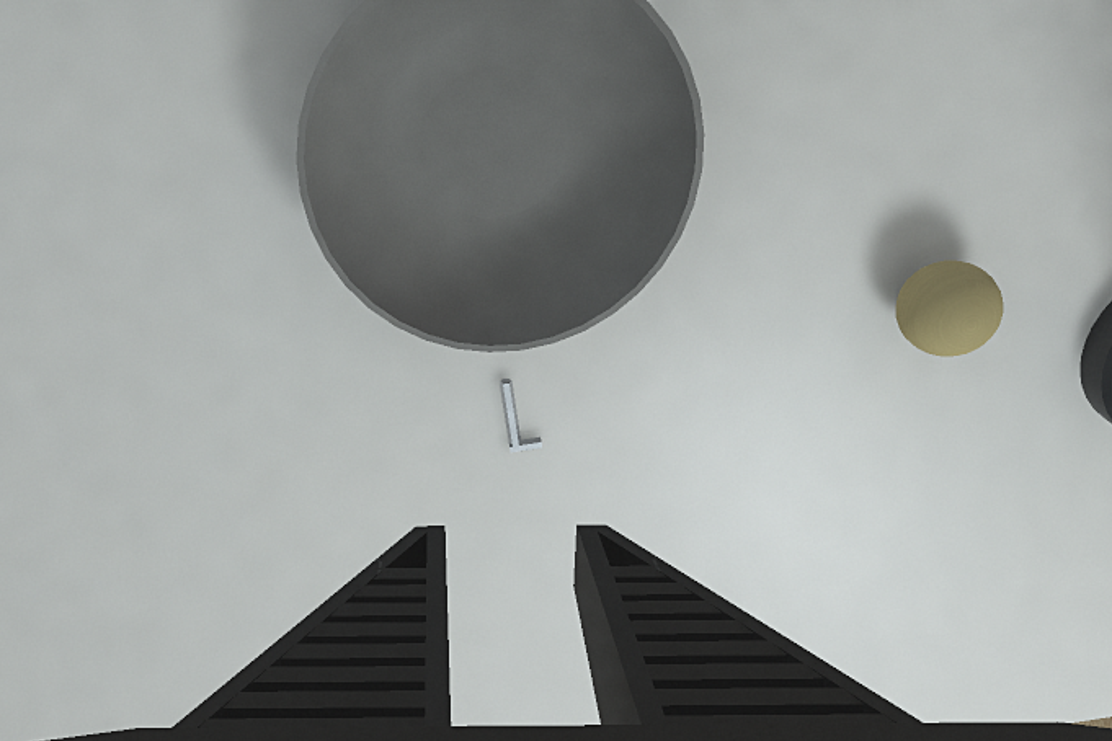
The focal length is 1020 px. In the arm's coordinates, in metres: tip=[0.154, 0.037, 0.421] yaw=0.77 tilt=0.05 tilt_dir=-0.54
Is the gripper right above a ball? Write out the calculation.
Ball: at (949, 309)
Spot straight below the gripper: (446, 119)
Error right in the picture ~ 0.213 m
Error up in the picture ~ -0.076 m
Picture right, in the arm's axes = (cos(yaw), sin(yaw)) = (cos(0.77), sin(0.77)) = (0.718, 0.696)
Picture up, in the arm's axes = (-sin(yaw), cos(yaw)) = (-0.696, 0.718)
Move = error right * picture right + error up * picture up = 0.213 * (0.718, 0.696) + (-0.076) * (-0.696, 0.718) = (0.206, 0.094) m
Goal = tip + move = (0.154, 0.037) + (0.206, 0.094) = (0.360, 0.131) m
Length of the move = sqrt(0.206**2 + 0.094**2) = 0.226 m
Lined up (within 0.02 m)? 0.226 >= 0.02, so no
